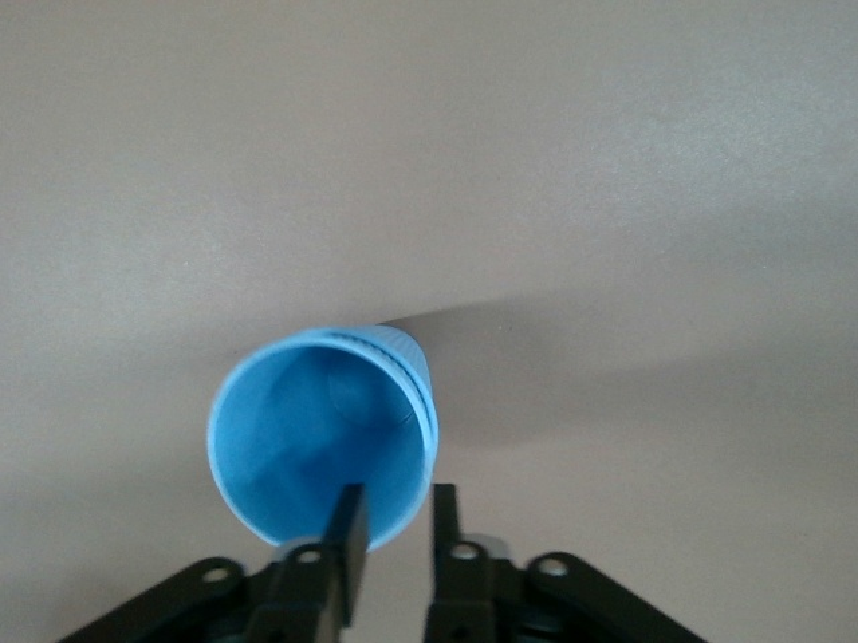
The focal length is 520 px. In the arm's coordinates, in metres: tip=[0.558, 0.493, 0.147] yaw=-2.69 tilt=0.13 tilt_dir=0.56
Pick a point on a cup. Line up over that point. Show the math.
Cup: at (329, 409)
Going straight down, the gripper lands at: (411, 478)
Gap right in the picture ≈ -0.060 m
Gap up in the picture ≈ -0.002 m
Picture right, in the arm's axes = (cos(yaw), sin(yaw)) = (cos(-2.69), sin(-2.69)) = (-0.900, -0.436)
Picture up, in the arm's axes = (-sin(yaw), cos(yaw)) = (0.436, -0.900)
Move = gap right * picture right + gap up * picture up = -0.060 * (-0.900, -0.436) + (-0.002) * (0.436, -0.900) = (0.053, 0.028) m
New position = tip + move = (0.558, 0.493) + (0.053, 0.028) = (0.611, 0.521) m
Length of the move = sqrt(0.053^2 + 0.028^2) = 0.060 m
Lined up before moving (within 0.02 m)? 0.060 >= 0.02, so no
